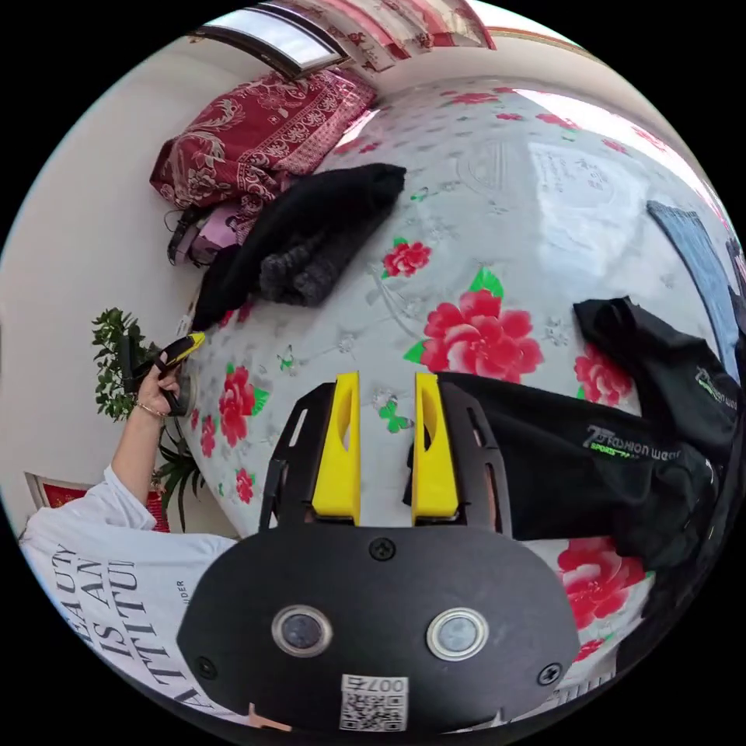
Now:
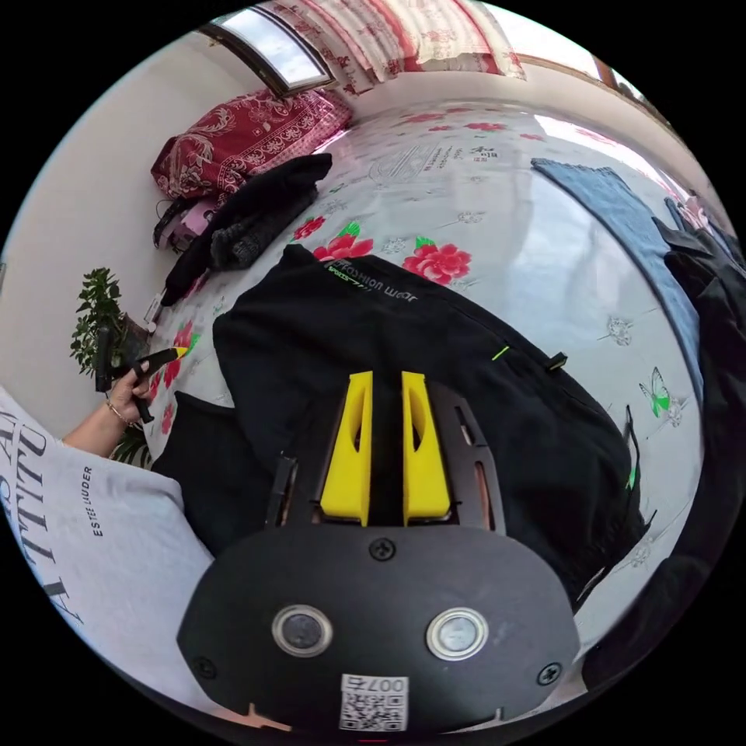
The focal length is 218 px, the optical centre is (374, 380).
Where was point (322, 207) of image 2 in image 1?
[413, 223]
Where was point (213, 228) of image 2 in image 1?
[260, 253]
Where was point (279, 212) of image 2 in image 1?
[353, 229]
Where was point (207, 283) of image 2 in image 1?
[254, 313]
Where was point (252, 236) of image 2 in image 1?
[321, 264]
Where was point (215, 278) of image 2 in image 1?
[264, 309]
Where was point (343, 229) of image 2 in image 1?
[471, 275]
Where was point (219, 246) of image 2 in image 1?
[273, 278]
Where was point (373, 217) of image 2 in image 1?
[511, 263]
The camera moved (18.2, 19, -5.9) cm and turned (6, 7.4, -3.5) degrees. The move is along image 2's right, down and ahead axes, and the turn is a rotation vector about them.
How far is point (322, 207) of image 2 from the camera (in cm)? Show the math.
Match in image 1: (413, 223)
Lens distortion: too large to triangulate
Depth by eye ≈ 46.3 cm
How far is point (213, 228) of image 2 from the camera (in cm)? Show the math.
Match in image 1: (260, 253)
Lens distortion: too large to triangulate
Depth by eye ≈ 43.9 cm
